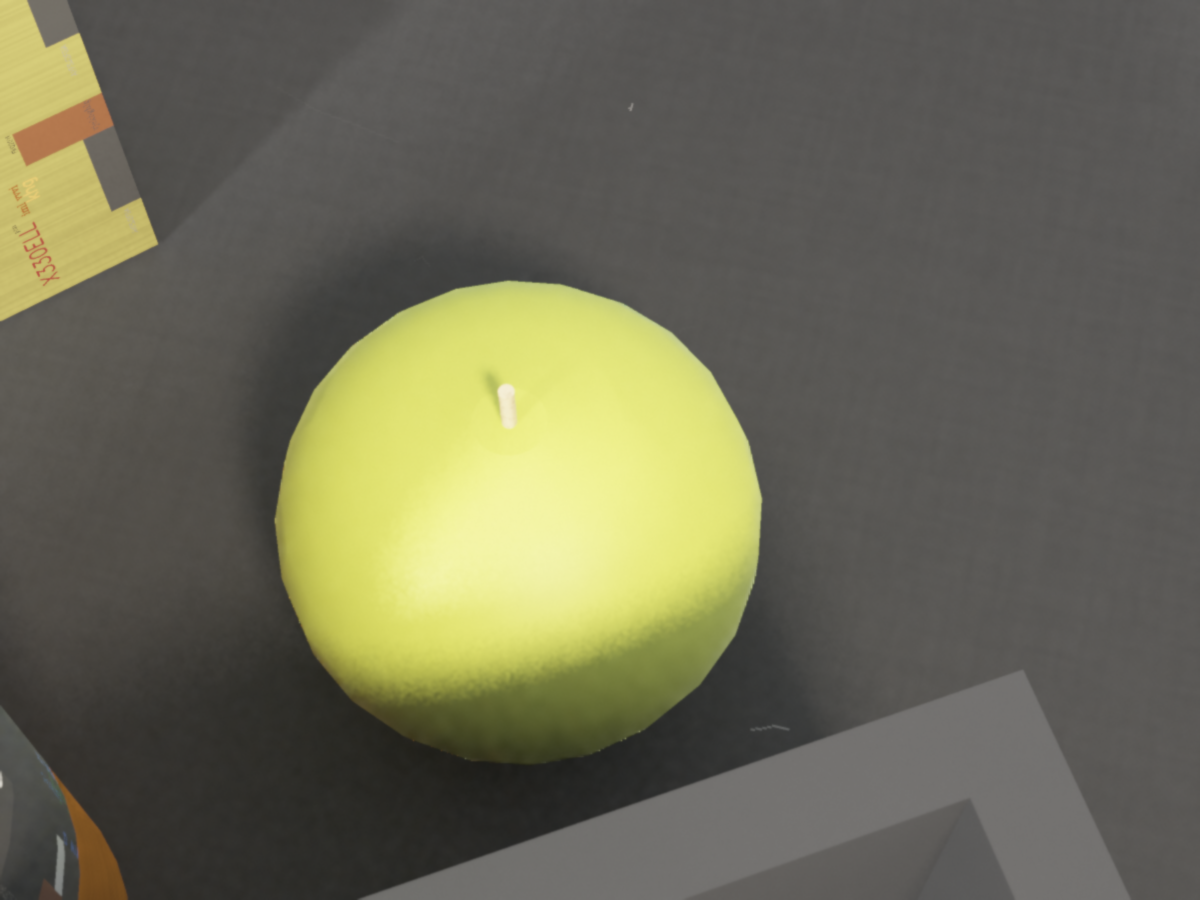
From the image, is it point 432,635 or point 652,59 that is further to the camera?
point 652,59

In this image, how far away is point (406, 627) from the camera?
331mm

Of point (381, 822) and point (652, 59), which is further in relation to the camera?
point (652, 59)

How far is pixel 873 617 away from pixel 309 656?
0.107 meters

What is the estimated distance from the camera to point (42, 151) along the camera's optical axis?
0.393 meters

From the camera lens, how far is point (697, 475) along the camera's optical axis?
33.9cm

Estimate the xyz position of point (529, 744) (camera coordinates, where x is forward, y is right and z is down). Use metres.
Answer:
(0.344, -0.012, 0.048)

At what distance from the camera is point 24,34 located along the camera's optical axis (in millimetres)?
365

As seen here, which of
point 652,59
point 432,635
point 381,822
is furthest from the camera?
point 652,59

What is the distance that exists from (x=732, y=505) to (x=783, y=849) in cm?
9.6

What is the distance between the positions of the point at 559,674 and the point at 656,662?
17 mm

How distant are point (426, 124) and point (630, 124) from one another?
0.143 ft

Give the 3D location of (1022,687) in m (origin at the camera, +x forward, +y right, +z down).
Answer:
(0.266, 0.054, 0.030)

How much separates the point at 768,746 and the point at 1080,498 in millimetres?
80

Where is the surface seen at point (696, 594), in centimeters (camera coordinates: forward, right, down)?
(33.9, 1.6, 2.3)

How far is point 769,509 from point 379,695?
0.099 metres

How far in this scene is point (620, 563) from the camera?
32.9 cm

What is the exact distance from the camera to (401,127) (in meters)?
0.449

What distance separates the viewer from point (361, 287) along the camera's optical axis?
432 mm

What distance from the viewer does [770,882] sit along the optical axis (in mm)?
263

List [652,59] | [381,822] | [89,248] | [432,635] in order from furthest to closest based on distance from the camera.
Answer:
[652,59]
[89,248]
[381,822]
[432,635]

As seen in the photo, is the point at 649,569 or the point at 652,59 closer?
the point at 649,569

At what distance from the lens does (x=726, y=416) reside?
1.159 ft
